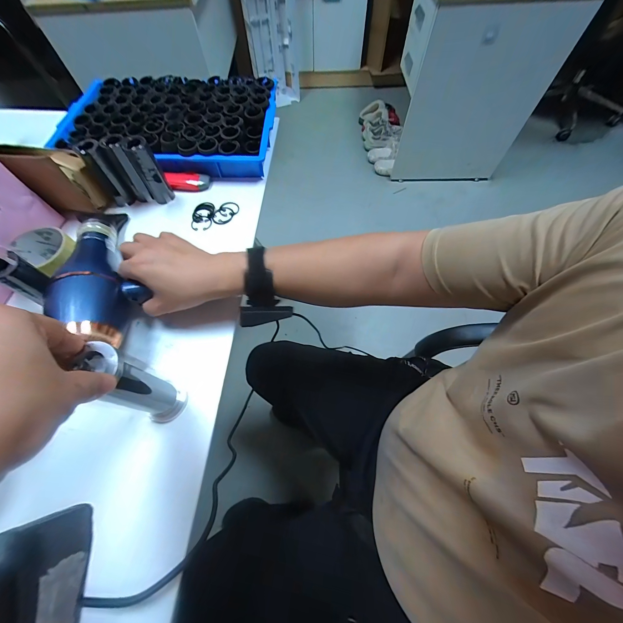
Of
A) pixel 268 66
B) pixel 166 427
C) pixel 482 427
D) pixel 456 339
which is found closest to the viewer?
pixel 482 427

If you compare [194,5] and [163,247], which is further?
[194,5]

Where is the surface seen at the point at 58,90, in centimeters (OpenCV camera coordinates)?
(-131.4, -114.9, 140.8)

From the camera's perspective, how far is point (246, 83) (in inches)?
22.76

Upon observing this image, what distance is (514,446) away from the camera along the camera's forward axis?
21.7 centimetres

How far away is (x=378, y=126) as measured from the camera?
1.643 meters

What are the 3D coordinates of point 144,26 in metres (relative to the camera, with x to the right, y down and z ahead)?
(-0.565, -0.965, 0.918)

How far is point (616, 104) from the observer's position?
5.077 ft

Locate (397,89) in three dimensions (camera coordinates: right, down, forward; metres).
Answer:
(0.592, -1.523, 1.864)

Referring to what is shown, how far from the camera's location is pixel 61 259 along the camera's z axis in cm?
38.4

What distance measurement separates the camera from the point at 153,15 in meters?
0.877

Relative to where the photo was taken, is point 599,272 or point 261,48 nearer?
point 599,272

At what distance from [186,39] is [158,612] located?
145.0cm

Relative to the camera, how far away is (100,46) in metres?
1.002

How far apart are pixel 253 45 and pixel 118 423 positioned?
2.285 meters

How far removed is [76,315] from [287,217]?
129.1 centimetres

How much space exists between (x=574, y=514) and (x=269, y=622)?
1.381 ft

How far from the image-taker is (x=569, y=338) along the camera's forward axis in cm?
18.9

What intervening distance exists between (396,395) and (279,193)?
1310mm

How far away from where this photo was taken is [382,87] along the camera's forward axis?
6.276 ft

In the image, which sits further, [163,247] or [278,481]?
[278,481]

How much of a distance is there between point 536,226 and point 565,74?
203.8 cm

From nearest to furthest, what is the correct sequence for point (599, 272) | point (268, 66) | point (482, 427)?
point (599, 272)
point (482, 427)
point (268, 66)
